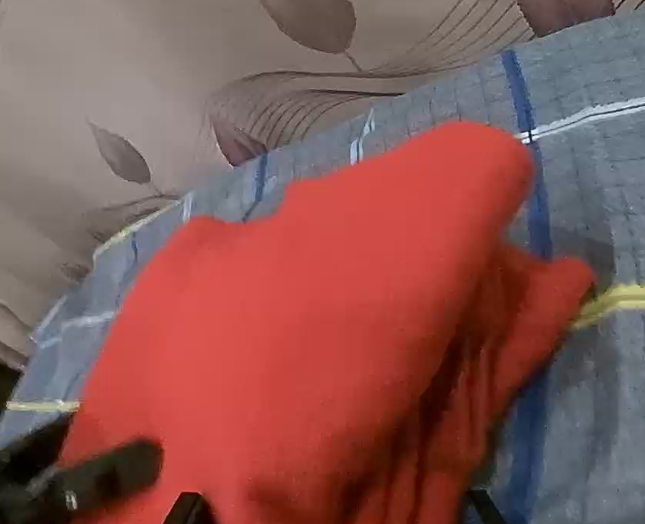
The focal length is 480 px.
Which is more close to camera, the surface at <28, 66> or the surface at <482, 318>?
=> surface at <482, 318>
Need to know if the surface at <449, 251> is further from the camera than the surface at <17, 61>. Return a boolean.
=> false
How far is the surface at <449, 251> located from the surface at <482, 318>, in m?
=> 0.024
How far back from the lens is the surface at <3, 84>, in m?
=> 0.392
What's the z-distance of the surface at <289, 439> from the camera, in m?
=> 0.099
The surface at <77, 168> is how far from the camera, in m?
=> 0.491
